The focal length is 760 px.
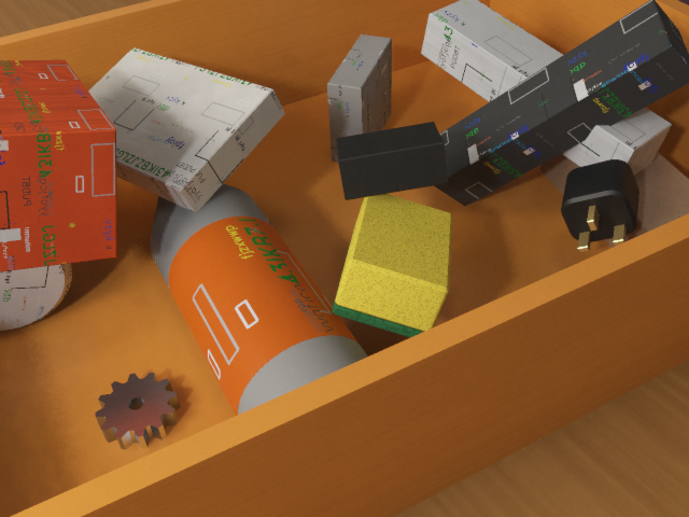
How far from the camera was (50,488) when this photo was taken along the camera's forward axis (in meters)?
0.413

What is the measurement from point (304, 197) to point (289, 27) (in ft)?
0.514

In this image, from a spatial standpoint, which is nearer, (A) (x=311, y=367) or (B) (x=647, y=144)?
(A) (x=311, y=367)

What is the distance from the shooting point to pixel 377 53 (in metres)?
0.604

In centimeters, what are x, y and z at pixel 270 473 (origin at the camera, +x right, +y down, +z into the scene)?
(-3.0, 8.9, 31.6)

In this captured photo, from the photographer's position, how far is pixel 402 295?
0.402 metres

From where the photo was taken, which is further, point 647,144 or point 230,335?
point 647,144

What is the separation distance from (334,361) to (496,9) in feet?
1.563

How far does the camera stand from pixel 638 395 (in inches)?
17.63

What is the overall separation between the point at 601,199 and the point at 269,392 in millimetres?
241

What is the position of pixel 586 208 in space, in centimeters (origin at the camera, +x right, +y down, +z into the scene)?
(15.1, -3.1, 47.9)

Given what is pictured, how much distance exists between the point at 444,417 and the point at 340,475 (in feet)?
0.182

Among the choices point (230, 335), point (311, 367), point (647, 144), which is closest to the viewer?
point (311, 367)

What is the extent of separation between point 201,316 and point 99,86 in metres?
0.211

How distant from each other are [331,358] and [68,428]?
173 millimetres

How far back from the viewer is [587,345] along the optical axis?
1.268 feet

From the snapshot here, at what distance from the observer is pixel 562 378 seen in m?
0.396

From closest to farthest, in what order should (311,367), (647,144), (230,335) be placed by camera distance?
(311,367)
(230,335)
(647,144)

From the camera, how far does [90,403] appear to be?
45.4 cm

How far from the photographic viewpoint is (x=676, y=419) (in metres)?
0.435

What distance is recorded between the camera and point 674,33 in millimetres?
474

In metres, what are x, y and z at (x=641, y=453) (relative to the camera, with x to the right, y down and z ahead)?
(0.163, 0.107, 0.420)
